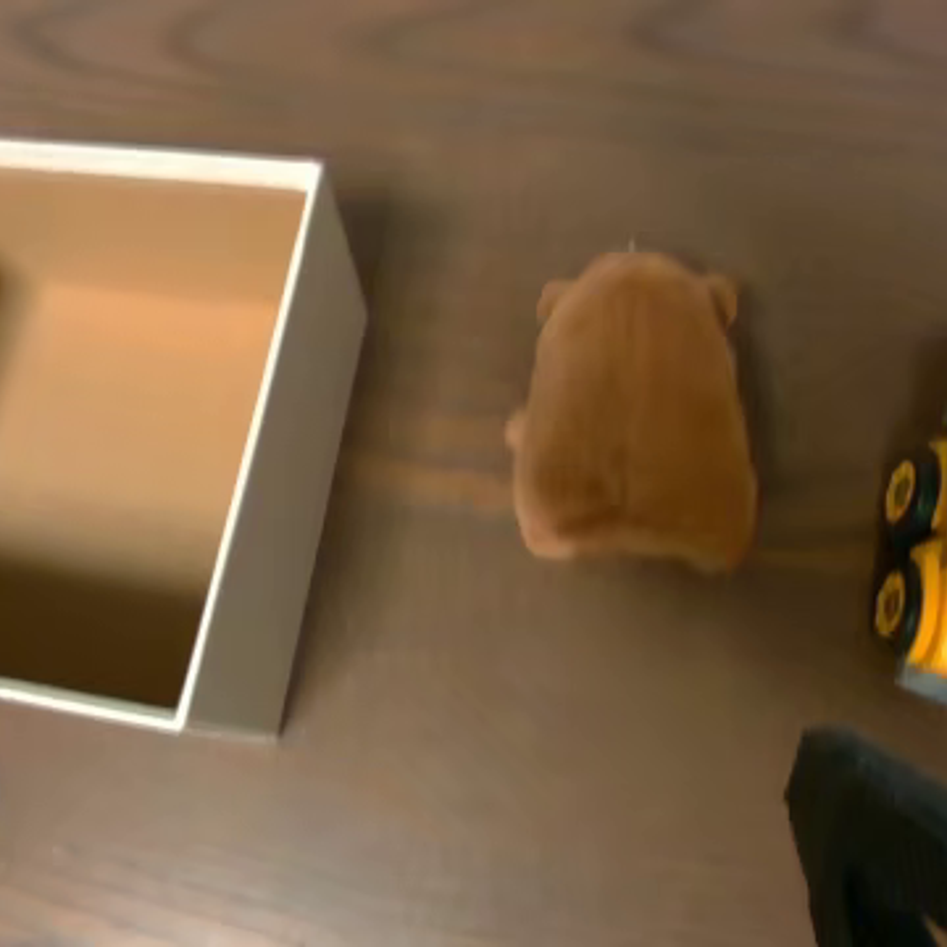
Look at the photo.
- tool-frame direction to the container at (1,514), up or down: down
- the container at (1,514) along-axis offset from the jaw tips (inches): 10.0
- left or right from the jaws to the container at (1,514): left
